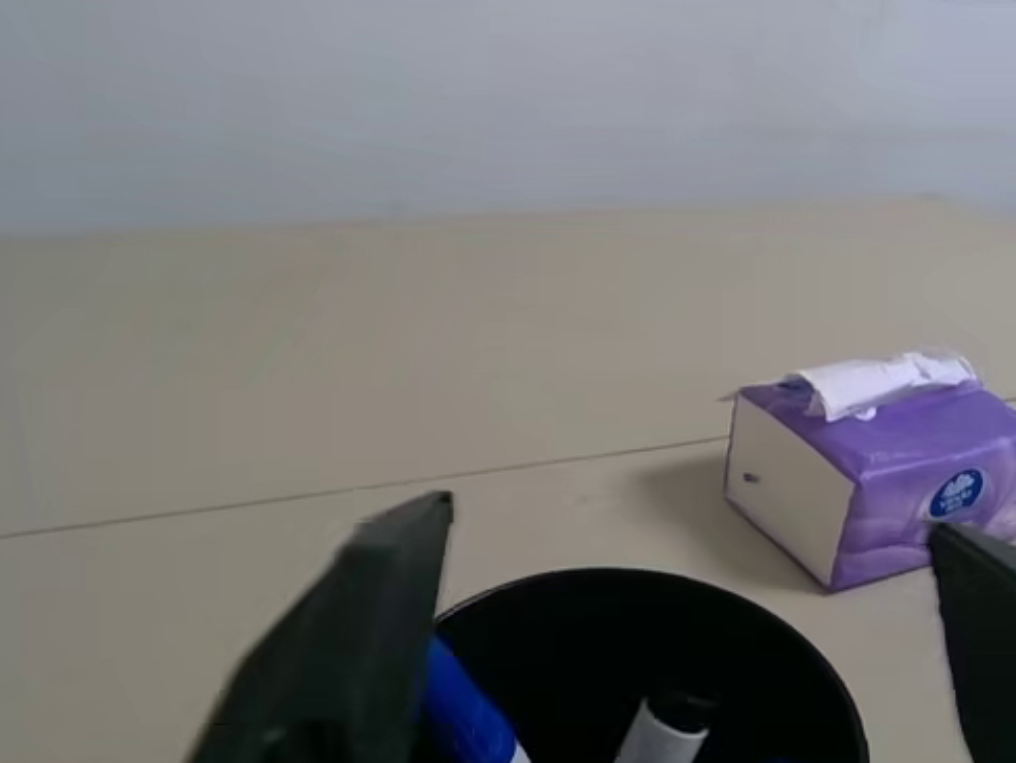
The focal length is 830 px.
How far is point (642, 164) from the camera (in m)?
1.25
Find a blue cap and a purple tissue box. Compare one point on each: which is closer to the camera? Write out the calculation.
Blue cap: at (475, 730), depth ≈ 15.2 cm
Purple tissue box: at (851, 490), depth ≈ 33.6 cm
Depths: 15.2 < 33.6
Answer: blue cap
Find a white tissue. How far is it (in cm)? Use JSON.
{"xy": [851, 385], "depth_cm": 36.6}
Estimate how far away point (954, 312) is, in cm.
72.0
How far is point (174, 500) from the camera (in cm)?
40.6
